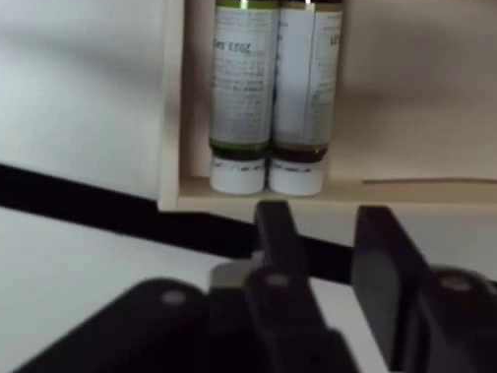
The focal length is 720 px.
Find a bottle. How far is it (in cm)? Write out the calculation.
Pixel: (309, 27)
Edge pixels: (275, 90), (334, 93)
Span in the image = sqrt((334 - 275)^2 + (93 - 90)^2) = 59 px
Real span: about 2.3 cm
Depth = focal length * real span / span in the image = 720 * 2.3 / 59 = 28.1 cm
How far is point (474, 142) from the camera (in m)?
0.307
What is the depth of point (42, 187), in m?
0.293
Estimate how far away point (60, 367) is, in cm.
10.2
